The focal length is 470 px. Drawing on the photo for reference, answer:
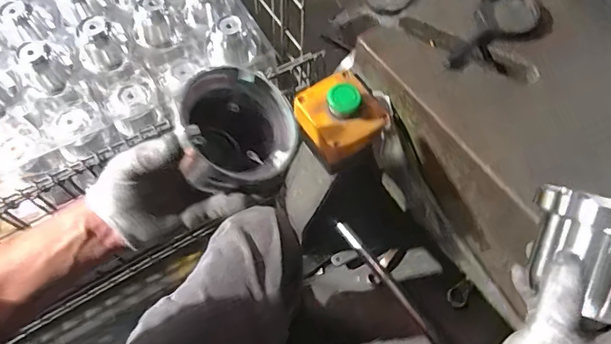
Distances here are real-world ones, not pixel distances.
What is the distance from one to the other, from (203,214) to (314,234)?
2.492ft

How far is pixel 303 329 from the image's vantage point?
109.1 centimetres

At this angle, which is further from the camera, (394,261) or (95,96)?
(394,261)

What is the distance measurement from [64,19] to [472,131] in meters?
0.786

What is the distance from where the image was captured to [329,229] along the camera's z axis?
3.770 ft

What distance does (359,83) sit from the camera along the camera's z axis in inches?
19.88

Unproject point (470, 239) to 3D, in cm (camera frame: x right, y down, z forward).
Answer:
(18.3, 7.6, 51.9)

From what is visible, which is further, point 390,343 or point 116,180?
point 390,343

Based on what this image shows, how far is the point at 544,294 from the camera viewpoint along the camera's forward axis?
0.292 meters

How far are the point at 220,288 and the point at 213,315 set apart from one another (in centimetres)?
4.7

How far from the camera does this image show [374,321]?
1.100 meters

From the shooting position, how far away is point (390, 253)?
3.744 feet

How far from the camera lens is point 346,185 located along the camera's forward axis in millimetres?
1139

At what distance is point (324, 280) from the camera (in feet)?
3.705

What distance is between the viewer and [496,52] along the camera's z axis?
1.564 ft

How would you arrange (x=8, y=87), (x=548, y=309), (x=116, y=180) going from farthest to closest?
1. (x=8, y=87)
2. (x=116, y=180)
3. (x=548, y=309)

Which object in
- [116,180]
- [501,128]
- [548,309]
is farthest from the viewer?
[501,128]

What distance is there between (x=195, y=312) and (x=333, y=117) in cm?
29.0

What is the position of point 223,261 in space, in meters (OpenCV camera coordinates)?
(-0.110, 0.121, 0.631)

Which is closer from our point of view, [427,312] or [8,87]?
[8,87]

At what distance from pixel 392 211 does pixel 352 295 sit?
0.737 ft

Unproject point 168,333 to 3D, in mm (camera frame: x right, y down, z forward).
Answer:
(-160, 188, 544)

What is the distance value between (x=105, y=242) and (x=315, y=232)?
2.545ft
